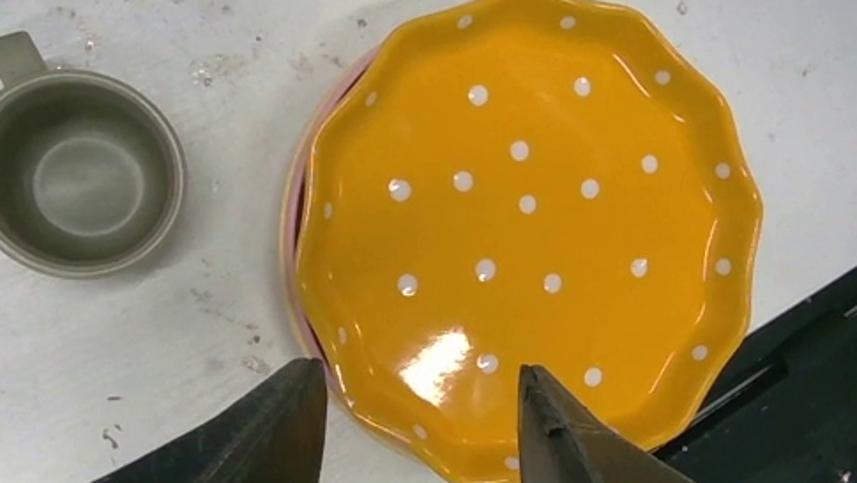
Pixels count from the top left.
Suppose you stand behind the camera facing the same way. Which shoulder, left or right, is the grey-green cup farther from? right
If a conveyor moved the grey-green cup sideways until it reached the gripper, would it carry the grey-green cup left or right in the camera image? right
